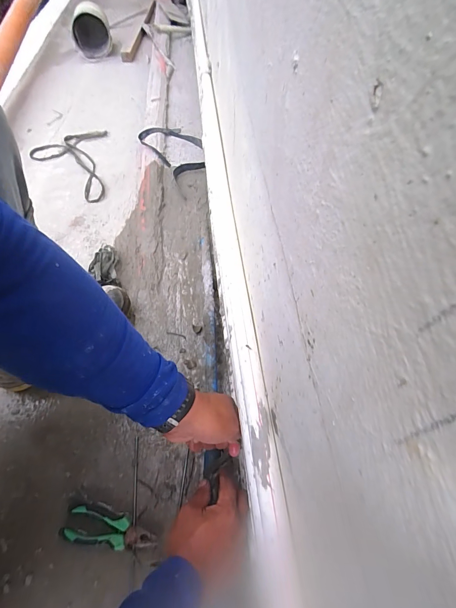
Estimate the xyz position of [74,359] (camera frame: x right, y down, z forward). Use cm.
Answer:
(-13.8, 5.0, 27.2)

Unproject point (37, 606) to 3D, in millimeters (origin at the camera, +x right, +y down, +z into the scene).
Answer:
(-272, 433, 433)

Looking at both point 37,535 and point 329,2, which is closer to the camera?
point 329,2

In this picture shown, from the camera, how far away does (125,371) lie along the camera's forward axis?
30.3 cm

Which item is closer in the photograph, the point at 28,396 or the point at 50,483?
the point at 50,483

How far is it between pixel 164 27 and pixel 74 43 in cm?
42.5

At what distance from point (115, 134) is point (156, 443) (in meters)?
1.05

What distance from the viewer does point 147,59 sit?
135.1 centimetres

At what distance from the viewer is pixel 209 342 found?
0.59m

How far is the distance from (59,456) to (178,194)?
718 mm

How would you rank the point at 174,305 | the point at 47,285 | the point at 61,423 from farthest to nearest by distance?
1. the point at 174,305
2. the point at 61,423
3. the point at 47,285

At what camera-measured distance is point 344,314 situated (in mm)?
125

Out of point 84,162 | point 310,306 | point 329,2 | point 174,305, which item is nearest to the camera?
point 329,2

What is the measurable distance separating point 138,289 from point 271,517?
1.847ft

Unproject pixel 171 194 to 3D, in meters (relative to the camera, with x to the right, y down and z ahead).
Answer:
(-0.168, -0.330, 0.910)

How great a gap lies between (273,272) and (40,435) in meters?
0.54

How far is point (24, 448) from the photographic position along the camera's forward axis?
0.55 m

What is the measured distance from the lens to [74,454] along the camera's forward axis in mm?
544

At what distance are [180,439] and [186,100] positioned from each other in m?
1.30

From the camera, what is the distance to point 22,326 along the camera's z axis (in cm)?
24.1

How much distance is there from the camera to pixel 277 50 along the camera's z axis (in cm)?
18.2

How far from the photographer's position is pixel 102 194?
914 millimetres

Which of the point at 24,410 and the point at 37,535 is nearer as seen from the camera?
the point at 37,535
